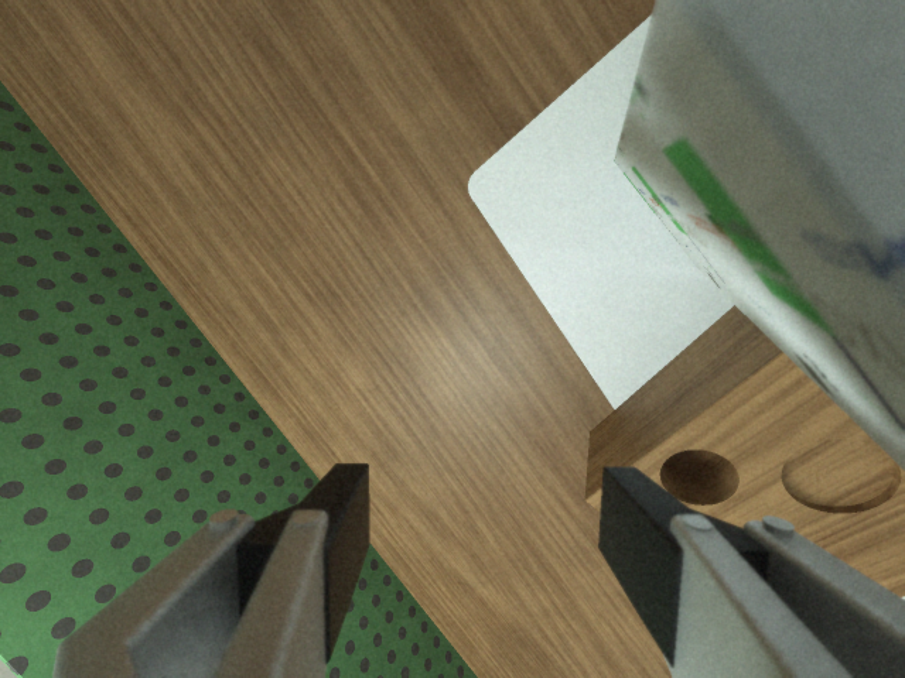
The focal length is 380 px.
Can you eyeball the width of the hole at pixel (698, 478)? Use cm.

3.2

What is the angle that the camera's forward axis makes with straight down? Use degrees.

30

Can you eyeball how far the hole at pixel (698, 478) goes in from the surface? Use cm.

2.4

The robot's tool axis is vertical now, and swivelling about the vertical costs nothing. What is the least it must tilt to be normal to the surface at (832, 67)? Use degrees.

0

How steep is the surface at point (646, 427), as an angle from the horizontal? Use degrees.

90

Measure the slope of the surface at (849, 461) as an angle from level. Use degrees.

0

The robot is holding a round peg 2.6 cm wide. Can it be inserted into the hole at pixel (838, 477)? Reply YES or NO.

YES.

